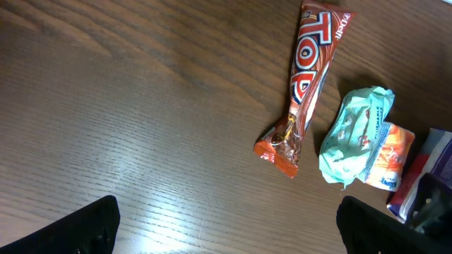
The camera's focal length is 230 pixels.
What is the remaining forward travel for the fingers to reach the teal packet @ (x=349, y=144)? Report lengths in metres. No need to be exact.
approximately 0.14 metres
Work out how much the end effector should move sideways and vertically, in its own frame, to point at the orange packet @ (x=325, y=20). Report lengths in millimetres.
right by 93 millimetres; up by 69 millimetres
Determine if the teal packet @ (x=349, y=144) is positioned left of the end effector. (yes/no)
no
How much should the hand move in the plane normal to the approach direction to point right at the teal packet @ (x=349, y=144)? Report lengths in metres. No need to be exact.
right by 0.13 metres; down by 0.05 metres
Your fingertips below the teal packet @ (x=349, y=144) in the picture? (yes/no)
yes
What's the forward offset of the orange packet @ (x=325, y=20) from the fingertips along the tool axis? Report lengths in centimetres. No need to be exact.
approximately 17 centimetres
